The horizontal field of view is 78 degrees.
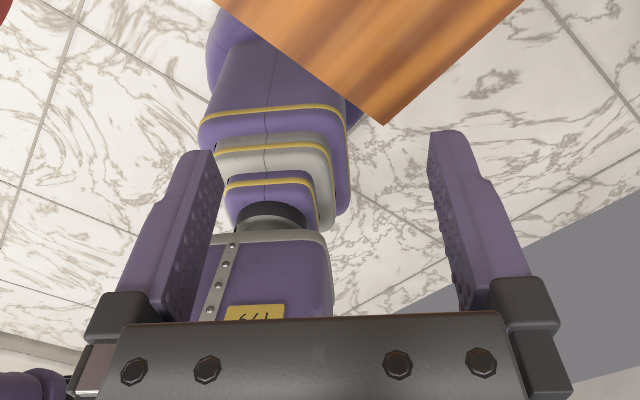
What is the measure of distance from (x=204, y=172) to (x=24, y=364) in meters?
3.07

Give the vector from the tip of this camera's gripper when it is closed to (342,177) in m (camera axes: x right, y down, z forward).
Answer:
(0.041, -0.028, 0.598)

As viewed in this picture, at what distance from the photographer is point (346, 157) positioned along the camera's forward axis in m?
0.70

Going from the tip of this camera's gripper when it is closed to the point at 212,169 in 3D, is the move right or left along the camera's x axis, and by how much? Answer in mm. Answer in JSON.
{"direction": "left", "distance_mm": 34}

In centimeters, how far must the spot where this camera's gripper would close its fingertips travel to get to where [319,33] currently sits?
19.2

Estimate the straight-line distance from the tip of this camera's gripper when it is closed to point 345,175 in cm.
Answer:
60.1

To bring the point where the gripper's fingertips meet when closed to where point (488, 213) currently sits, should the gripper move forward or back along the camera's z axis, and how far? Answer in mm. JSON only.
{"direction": "back", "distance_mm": 35}

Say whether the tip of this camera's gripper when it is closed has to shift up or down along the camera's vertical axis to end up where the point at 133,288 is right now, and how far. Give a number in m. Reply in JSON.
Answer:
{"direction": "down", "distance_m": 0.034}

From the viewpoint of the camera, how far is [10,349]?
239.4 cm

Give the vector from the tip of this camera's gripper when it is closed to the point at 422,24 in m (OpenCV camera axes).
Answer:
(0.073, -0.113, 0.152)

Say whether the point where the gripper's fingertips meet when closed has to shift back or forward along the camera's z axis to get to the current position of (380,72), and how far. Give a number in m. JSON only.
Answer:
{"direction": "forward", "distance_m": 0.180}

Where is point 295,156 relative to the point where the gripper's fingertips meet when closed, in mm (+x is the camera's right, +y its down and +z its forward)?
(-39, -55, 488)

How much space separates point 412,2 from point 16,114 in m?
1.43

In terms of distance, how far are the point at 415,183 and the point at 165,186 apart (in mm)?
934

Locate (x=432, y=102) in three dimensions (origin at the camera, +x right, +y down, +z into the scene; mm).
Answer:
(343, -297, 1199)

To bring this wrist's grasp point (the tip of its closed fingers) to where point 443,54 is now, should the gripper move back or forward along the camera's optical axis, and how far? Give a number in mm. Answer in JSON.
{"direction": "forward", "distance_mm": 168}

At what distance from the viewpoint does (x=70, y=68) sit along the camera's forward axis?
44.74 inches

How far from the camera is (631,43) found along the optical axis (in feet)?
3.47

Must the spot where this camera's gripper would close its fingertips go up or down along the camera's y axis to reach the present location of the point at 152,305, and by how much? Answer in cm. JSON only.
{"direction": "down", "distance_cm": 3.8}

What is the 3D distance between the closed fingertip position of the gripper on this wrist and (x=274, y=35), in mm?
196
